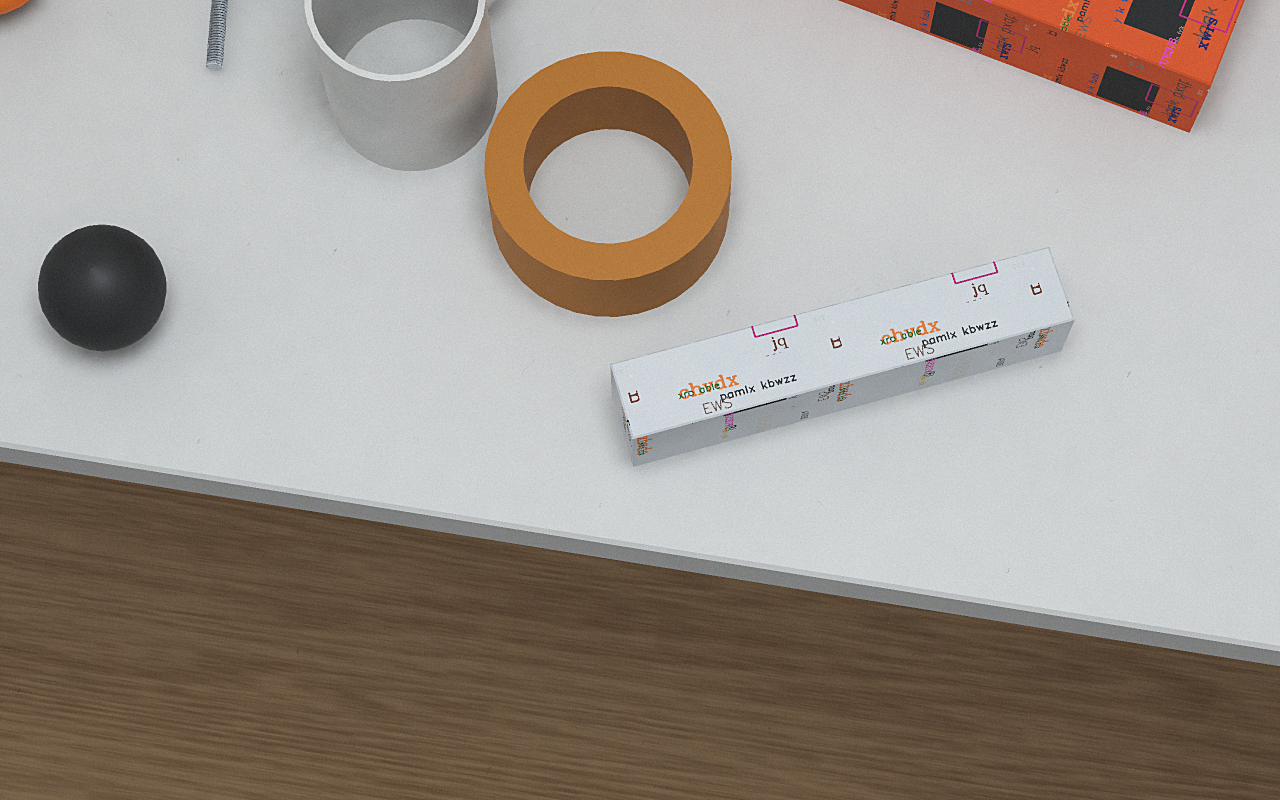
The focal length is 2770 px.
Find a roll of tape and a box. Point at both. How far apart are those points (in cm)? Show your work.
Roll of tape: at (595, 106), depth ≈ 127.0 cm
Box: at (840, 356), depth ≈ 121.5 cm
Offset across the image ≈ 15.8 cm
Depth offset = 127.0 − 121.5 = 5.5 cm
Total distance = √(offset across the image² + depth offset²) = √(15.8² + 5.5²) = 16.7 cm
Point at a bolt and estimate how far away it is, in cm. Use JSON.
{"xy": [216, 34], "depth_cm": 130.2}
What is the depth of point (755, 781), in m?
1.919
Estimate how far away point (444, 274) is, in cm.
127.5
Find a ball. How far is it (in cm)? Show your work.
Location: (102, 287)
Edge pixels: (38, 287), (166, 287)
Apparent span = 166 − 38 = 128 px
Physical span ≈ 5.6 cm
Distance = focal length × physical span ÷ apparent span = 2770 × 5.6 ÷ 128 = 121.2 cm
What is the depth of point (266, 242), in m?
1.280
